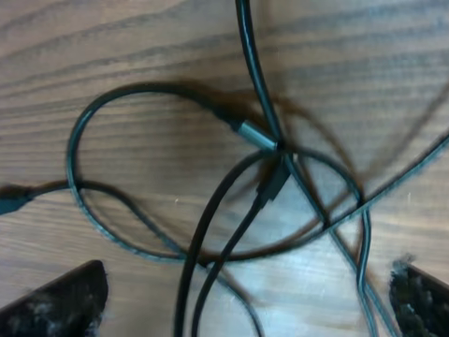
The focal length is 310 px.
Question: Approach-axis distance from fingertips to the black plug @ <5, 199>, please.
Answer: 10.3 cm

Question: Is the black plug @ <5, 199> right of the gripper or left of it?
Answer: left

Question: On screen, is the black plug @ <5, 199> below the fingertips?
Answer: no

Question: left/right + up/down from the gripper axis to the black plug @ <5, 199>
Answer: left 16.6 cm, down 3.6 cm

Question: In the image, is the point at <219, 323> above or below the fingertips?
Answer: below

